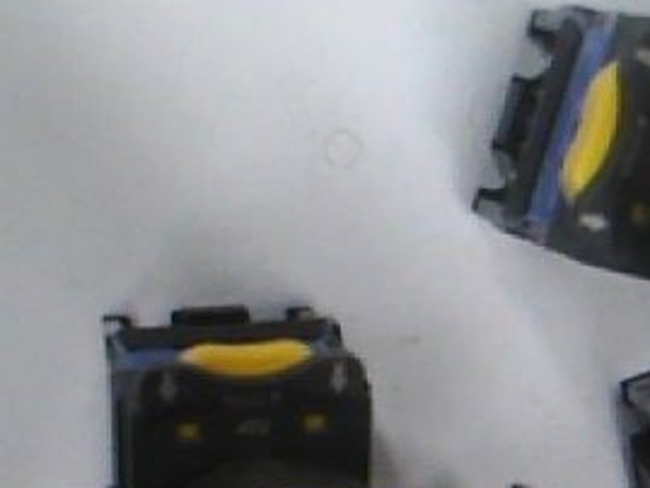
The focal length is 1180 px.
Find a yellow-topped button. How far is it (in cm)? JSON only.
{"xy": [238, 361], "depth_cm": 13.4}
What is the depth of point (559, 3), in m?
0.163
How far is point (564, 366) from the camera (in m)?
0.178
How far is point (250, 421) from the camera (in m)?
0.131
